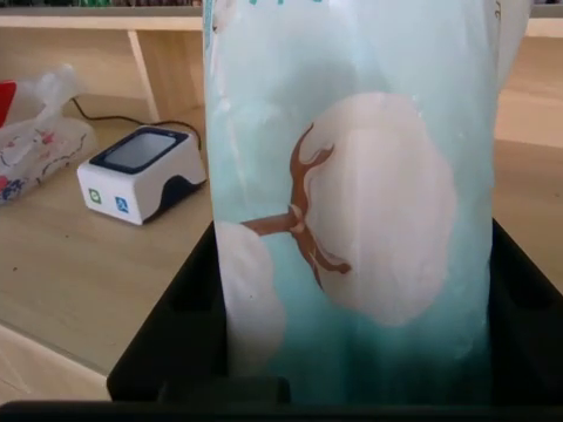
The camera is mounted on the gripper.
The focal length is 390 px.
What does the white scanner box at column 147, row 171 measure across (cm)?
14.5 cm

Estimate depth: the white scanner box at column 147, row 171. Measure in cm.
41.9 cm

